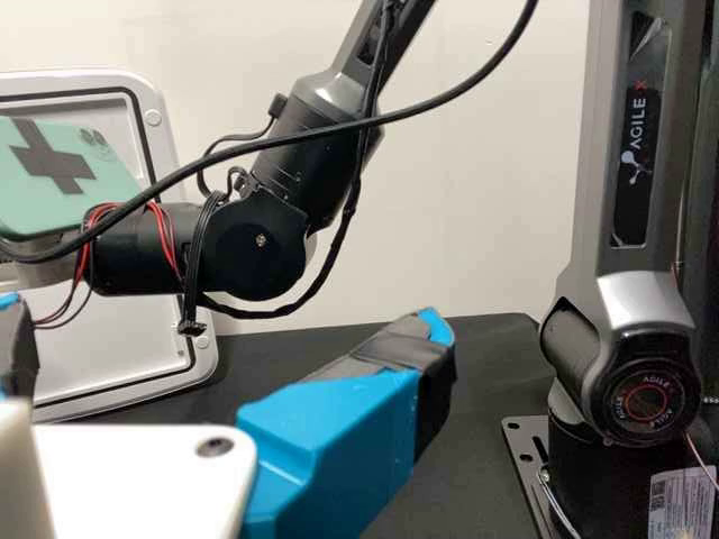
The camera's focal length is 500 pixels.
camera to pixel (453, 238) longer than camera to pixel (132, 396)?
Yes.
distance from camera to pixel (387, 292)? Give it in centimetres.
It's about 71.4 cm away.
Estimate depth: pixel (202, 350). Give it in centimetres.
Estimated at 59.2 cm.
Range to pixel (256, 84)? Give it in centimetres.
About 61.2 cm from the camera.
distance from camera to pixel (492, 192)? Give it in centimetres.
It's roughly 67.1 cm from the lens.
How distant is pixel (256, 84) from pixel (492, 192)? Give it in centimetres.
That's roughly 33.1 cm.
